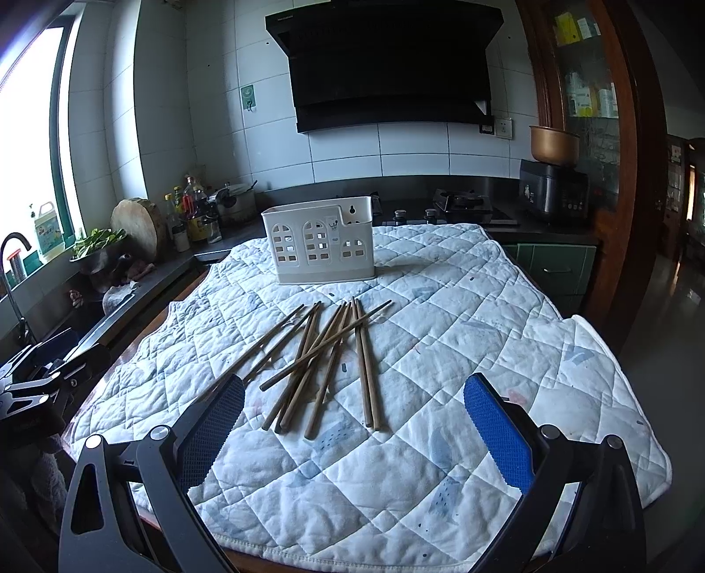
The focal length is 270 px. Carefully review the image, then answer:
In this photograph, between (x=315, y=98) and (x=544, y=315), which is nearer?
(x=544, y=315)

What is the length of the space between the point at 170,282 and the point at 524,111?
1706mm

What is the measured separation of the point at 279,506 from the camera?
169 mm

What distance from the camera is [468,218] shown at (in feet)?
2.845

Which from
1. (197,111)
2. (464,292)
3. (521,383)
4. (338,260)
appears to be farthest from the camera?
(197,111)

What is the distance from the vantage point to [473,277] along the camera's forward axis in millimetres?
460

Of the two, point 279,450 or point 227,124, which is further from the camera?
point 227,124

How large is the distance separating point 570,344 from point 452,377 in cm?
17.5

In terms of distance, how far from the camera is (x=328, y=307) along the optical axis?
42.5 cm

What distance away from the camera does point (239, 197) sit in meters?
1.088

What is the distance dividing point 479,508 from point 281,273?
18.76 inches

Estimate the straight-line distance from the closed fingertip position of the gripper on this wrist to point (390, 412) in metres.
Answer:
0.144

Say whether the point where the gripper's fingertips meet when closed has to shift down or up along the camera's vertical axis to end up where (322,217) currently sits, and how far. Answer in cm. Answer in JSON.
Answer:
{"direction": "up", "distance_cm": 17.3}

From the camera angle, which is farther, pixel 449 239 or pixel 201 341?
pixel 449 239

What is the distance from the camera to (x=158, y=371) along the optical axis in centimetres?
32.4

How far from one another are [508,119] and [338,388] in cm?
139.7

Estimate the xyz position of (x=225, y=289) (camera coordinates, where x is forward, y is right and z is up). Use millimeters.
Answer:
(537, -269, 23)

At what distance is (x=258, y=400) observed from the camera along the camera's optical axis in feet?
0.896

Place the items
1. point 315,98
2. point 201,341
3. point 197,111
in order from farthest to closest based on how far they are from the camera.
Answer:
point 197,111
point 315,98
point 201,341

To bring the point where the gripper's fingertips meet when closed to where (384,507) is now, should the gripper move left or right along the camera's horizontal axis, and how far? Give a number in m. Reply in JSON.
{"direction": "right", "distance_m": 0.024}

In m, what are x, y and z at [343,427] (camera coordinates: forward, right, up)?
(0.238, -0.007, -0.120)

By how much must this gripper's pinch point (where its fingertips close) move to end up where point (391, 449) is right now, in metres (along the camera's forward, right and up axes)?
(0.082, 0.034, -0.095)

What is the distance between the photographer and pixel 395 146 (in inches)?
43.30

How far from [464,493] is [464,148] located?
1326mm

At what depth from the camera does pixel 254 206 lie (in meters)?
1.186

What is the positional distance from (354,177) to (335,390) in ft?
3.750

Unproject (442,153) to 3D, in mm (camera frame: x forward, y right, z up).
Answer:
(1088, 426, 689)
